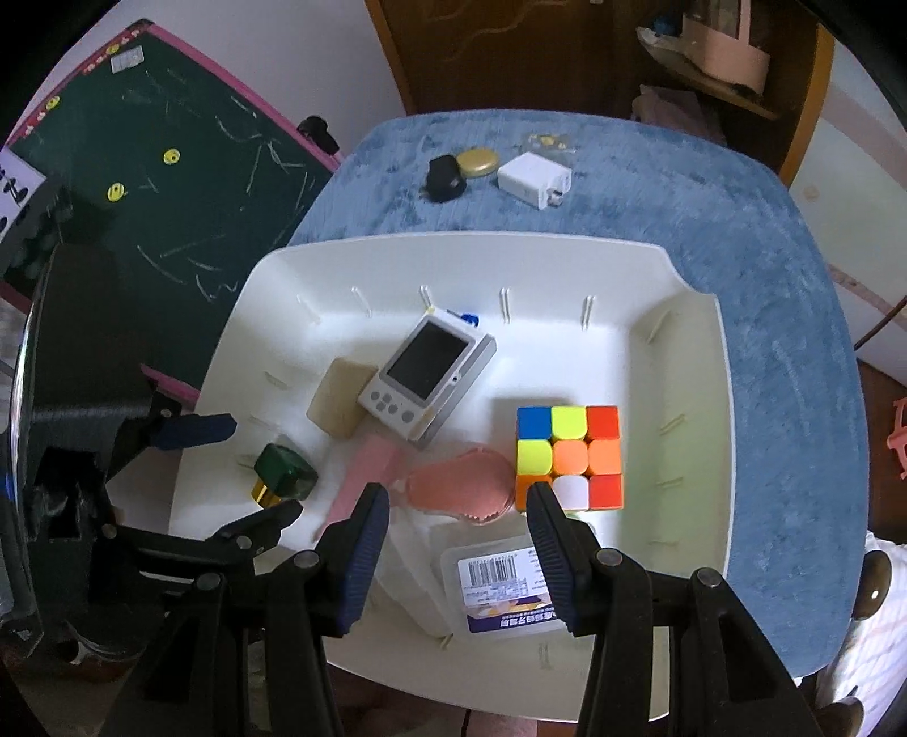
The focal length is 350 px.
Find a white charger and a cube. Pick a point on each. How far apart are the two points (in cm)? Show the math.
White charger: at (533, 179), depth ≈ 27.4 cm
Cube: at (570, 454), depth ≈ 16.3 cm
Gap across the image ≈ 23.2 cm
Depth gap = 27.4 - 16.3 = 11.1 cm
Distance = sqrt(gap across the image^2 + depth gap^2) = sqrt(23.2^2 + 11.1^2) = 25.7 cm
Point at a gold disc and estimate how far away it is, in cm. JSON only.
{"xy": [477, 162], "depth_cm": 31.7}
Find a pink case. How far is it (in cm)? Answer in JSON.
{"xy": [460, 482], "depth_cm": 20.4}
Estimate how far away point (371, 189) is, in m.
0.353
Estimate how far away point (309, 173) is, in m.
0.492
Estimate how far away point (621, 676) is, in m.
0.041
